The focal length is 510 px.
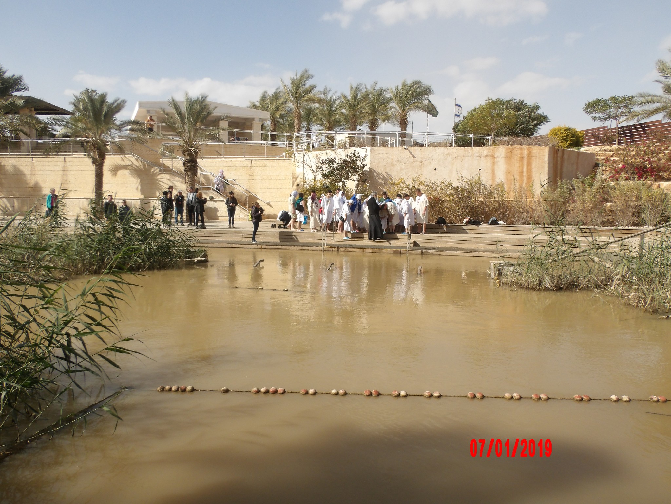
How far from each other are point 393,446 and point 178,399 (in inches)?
78.9

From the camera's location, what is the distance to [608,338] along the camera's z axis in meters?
6.52

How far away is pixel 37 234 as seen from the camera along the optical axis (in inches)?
399

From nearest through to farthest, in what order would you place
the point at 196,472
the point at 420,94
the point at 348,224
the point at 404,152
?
the point at 196,472
the point at 348,224
the point at 404,152
the point at 420,94

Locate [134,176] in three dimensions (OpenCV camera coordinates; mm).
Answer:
(-11037, -4147, 27984)

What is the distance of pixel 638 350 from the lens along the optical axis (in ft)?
19.6

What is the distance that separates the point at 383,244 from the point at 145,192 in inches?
664

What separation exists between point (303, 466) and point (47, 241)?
29.1 ft

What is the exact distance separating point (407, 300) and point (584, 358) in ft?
11.0

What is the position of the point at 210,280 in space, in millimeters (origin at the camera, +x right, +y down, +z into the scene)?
(-2538, 574, 10320)

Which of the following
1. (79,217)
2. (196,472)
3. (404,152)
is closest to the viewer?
(196,472)

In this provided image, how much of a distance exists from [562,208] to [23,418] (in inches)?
713

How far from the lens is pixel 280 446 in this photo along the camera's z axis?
3760 millimetres

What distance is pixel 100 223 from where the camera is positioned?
10.6 m

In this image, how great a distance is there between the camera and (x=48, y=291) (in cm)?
463

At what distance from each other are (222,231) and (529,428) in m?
15.0

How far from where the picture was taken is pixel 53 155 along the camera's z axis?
2809 cm

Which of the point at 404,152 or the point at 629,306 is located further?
the point at 404,152

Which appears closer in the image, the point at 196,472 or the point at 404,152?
the point at 196,472

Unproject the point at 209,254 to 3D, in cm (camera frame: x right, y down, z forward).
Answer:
(-371, 6, 1498)

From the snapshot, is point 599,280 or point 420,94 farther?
point 420,94

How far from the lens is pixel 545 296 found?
8992mm

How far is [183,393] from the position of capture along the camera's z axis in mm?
4699
